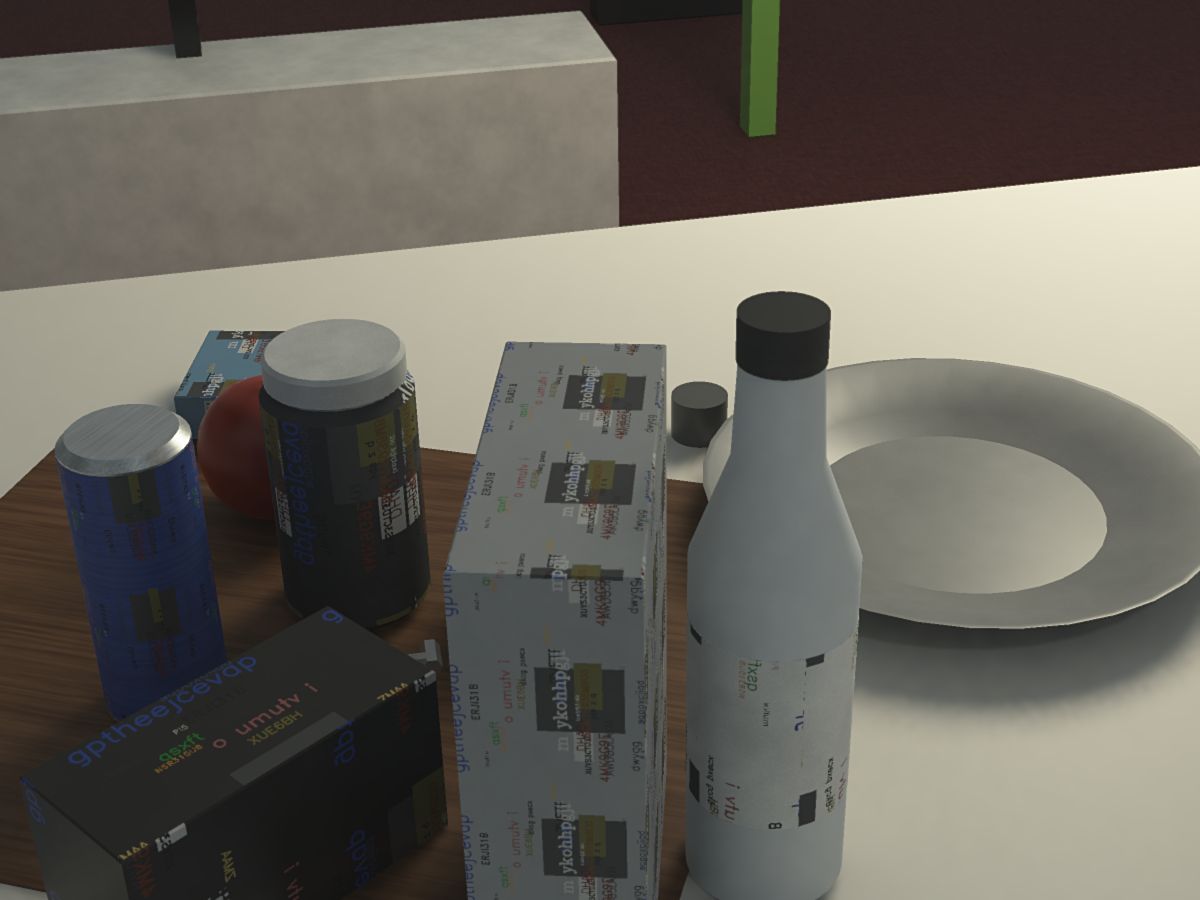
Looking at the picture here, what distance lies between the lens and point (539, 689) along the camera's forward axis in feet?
1.70

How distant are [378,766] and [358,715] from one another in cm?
2.8

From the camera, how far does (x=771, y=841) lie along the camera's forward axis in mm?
635

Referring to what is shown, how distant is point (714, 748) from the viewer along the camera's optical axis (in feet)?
2.05

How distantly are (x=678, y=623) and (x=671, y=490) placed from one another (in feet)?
0.38

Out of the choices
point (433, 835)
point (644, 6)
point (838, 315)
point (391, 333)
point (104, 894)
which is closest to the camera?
point (104, 894)

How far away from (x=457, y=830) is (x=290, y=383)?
0.651 feet

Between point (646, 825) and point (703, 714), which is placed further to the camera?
point (703, 714)

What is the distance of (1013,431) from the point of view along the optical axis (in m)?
0.94

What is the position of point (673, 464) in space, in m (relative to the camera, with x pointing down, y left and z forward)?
(0.008, -0.039, 0.933)

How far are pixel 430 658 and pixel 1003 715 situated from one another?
24.8 cm

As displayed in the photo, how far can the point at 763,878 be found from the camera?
2.114 feet

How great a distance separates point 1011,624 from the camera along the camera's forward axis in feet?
2.50

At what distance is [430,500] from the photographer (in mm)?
904

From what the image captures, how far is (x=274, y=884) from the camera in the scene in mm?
630

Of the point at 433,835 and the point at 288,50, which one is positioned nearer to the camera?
the point at 433,835

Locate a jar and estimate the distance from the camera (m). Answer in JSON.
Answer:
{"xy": [345, 470], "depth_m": 0.757}

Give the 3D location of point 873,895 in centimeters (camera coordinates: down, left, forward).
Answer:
(16.6, -10.2, 66.0)
